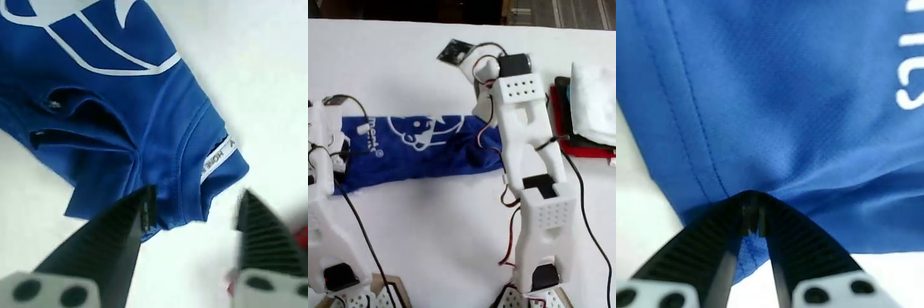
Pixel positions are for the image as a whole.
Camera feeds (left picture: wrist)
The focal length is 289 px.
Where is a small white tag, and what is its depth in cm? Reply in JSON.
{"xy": [217, 154], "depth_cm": 19.0}
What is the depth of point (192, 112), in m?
0.181
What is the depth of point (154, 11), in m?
0.178
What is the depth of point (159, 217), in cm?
19.8
